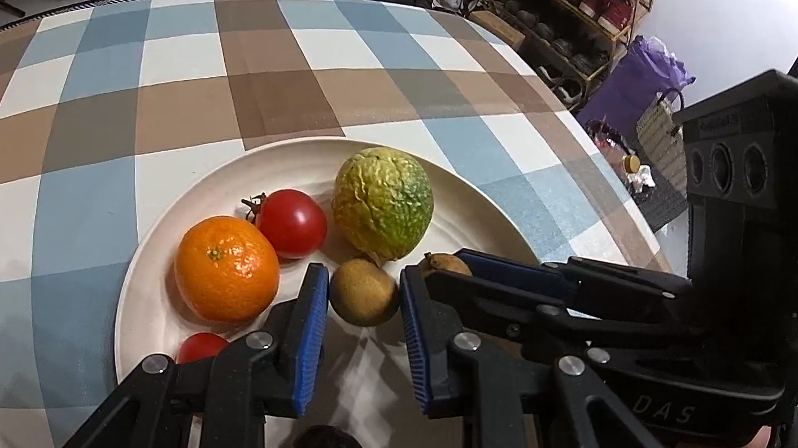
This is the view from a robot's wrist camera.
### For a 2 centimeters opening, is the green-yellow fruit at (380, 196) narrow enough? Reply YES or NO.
NO

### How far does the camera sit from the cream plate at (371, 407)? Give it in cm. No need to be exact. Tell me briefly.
About 12 centimeters.

